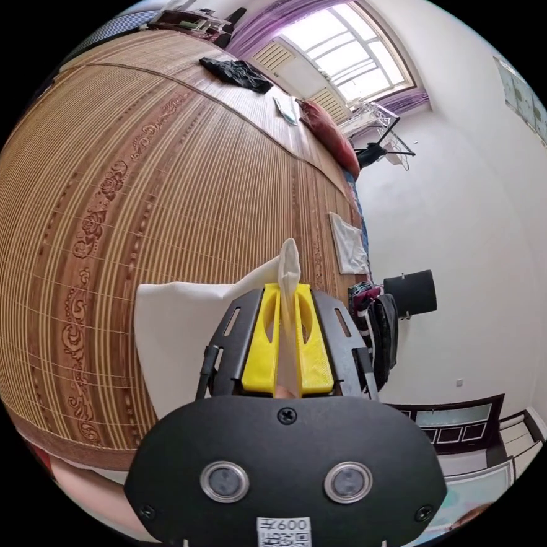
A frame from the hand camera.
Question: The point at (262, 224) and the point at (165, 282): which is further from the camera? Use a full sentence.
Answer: Checking the point at (262, 224) against the point at (165, 282), the farther from the camera turns out to be the point at (262, 224).

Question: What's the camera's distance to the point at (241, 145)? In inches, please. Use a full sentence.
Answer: From the look of it, the point at (241, 145) is 20.9 inches from the camera.

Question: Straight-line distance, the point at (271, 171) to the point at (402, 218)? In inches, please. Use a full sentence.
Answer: The straight-line distance between the point at (271, 171) and the point at (402, 218) is 124.8 inches.

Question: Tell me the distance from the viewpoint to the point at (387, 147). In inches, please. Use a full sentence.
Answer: The point at (387, 147) appears at a camera distance of 85.5 inches.

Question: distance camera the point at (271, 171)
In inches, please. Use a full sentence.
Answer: From where the picture was taken, the point at (271, 171) is about 24.1 inches away.

